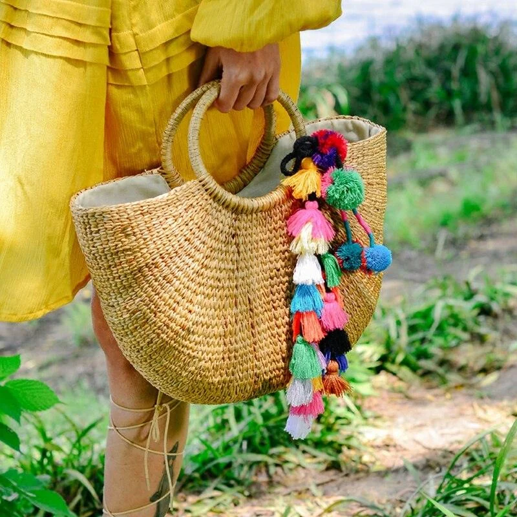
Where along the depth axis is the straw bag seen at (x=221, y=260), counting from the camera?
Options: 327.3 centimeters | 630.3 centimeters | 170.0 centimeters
170.0 centimeters

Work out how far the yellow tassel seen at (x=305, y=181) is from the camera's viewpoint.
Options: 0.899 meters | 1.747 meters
1.747 meters

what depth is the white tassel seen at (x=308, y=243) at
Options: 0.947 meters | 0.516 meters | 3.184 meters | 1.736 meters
1.736 meters

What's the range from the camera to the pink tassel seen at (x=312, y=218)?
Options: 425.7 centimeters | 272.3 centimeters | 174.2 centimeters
174.2 centimeters

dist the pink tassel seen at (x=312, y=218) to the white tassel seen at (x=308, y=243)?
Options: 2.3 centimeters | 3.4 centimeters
3.4 centimeters

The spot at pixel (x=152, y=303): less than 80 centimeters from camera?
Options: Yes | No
No

